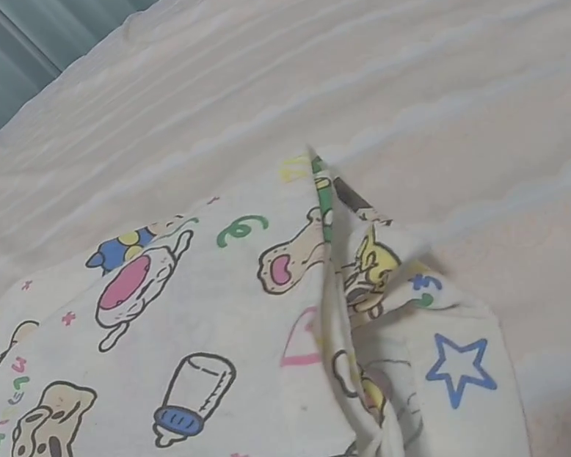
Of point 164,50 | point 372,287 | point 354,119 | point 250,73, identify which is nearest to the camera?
point 372,287

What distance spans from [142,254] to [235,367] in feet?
0.254

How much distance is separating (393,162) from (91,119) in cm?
50.8

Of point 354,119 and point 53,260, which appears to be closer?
point 354,119

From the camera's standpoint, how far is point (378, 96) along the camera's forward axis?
256 millimetres

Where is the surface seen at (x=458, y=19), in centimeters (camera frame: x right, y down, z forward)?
(13.7, -15.8, 27.9)

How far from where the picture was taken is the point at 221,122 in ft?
1.052

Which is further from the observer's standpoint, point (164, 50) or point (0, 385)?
point (164, 50)

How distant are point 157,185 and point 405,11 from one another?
0.259 meters

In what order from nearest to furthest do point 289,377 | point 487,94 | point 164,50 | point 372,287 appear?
point 289,377, point 372,287, point 487,94, point 164,50

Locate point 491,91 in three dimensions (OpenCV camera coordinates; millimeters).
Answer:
(122, -80, 218)

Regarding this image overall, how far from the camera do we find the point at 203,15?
587mm

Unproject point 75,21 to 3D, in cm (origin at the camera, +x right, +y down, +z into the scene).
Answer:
(-75.9, -85.6, 127.4)

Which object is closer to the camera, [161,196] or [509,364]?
[509,364]

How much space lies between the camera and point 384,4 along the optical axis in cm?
34.2

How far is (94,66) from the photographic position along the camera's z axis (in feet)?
2.822

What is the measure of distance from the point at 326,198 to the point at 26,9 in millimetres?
1646

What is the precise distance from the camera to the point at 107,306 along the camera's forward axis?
5.95 inches

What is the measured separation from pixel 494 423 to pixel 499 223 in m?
0.084

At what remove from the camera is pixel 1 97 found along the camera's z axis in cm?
132.6

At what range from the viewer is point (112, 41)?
38.34 inches

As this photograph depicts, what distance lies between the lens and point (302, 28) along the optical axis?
1.248 feet

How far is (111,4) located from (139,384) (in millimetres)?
1594
